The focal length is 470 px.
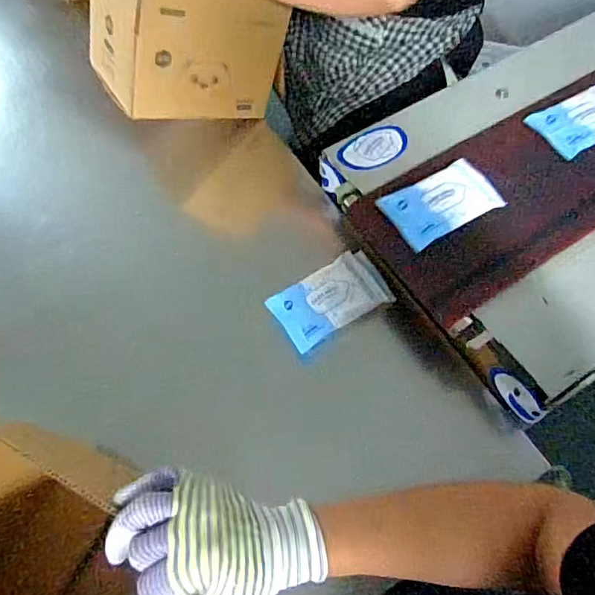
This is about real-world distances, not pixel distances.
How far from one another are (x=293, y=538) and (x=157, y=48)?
2.038 feet

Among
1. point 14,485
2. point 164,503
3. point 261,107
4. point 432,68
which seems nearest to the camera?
point 164,503

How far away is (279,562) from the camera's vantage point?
33.6 centimetres

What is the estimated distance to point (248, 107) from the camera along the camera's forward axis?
796 millimetres

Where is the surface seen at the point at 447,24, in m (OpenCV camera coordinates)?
(0.294, -0.532, 0.904)

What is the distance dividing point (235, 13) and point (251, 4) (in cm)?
2.5

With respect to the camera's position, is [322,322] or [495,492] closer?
[495,492]

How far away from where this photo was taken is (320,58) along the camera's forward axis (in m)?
0.980

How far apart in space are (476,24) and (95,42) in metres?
0.731

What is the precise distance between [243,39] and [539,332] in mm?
586

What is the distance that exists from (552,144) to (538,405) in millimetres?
375

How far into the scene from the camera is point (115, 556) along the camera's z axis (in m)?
0.328

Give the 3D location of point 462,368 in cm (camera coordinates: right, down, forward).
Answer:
(21.9, 9.4, 61.1)

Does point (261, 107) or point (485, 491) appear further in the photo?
point (261, 107)

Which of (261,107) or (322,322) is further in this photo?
(261,107)

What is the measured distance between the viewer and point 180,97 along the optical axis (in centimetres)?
72.1

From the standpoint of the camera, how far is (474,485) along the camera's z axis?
1.329 ft

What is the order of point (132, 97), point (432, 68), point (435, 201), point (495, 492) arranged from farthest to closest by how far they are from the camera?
1. point (432, 68)
2. point (132, 97)
3. point (435, 201)
4. point (495, 492)

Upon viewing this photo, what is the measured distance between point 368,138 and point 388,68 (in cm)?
31.6

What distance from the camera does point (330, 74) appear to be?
37.74 inches

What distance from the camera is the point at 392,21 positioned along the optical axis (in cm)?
90.3

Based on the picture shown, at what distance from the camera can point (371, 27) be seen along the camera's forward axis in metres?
0.915

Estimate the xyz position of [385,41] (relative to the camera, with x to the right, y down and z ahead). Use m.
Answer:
(0.172, -0.496, 0.907)
